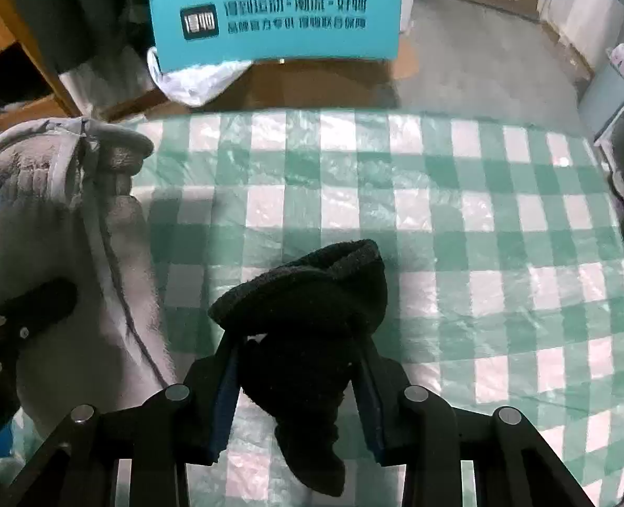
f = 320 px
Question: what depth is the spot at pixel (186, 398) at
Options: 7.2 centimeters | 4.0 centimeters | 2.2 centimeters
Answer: 7.2 centimeters

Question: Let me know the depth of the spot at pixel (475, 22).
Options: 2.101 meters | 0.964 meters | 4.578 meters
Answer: 0.964 meters

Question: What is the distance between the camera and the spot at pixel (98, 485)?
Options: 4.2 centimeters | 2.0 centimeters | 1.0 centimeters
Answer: 4.2 centimeters

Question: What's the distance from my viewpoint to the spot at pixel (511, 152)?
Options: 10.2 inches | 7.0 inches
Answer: 10.2 inches

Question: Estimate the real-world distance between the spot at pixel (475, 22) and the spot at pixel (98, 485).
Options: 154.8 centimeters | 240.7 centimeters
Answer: 154.8 centimeters

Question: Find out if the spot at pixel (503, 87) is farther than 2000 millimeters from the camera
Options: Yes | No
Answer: No

